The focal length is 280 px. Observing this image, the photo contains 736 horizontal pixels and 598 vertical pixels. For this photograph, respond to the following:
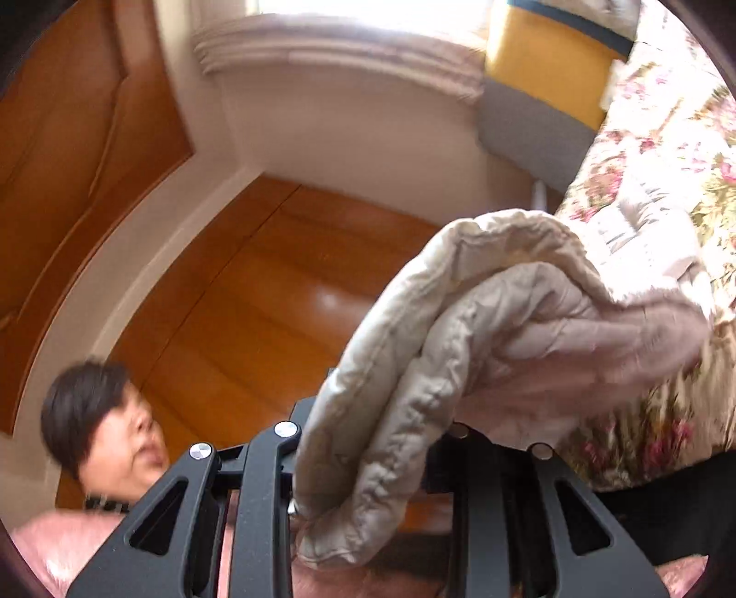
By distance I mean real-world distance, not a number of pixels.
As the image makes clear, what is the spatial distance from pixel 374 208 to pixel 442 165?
26.16 inches

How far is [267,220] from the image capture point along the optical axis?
1.96 metres

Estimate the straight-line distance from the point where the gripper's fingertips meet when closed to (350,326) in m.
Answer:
1.42

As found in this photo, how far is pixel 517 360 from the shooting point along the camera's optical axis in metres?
0.10

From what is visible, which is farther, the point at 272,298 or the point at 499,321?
the point at 272,298

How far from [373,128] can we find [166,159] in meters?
1.44

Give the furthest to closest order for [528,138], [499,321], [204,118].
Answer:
[204,118] → [528,138] → [499,321]

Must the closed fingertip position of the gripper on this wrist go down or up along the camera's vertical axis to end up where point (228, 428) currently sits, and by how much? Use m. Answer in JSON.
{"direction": "down", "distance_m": 0.584}

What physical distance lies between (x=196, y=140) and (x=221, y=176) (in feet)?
1.45

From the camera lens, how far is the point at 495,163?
1286mm

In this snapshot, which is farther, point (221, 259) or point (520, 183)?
point (221, 259)

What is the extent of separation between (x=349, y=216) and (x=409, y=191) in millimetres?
467

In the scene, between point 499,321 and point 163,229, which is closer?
point 499,321

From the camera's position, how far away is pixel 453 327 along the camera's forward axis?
0.08m

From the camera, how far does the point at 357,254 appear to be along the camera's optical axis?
5.902 feet

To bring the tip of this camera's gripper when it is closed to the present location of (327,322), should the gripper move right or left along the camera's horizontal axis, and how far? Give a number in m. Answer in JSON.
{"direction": "left", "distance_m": 0.219}

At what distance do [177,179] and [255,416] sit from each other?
1.73 meters

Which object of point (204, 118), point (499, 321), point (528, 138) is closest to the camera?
point (499, 321)

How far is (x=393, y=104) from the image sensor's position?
126.2cm

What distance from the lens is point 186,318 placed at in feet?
5.11

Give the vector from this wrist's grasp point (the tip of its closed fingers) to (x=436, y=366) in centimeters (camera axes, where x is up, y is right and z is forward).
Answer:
(2.0, 1.9, -4.9)

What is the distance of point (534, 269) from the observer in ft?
0.30

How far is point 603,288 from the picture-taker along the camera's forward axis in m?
0.09

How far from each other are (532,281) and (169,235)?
2.35m

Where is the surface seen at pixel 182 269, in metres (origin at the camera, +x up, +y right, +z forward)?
(0.289, -1.354, 1.745)

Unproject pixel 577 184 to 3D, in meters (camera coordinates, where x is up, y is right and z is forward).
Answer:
(0.273, 0.459, 0.446)

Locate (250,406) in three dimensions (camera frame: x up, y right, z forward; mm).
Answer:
(-506, -604, 1318)
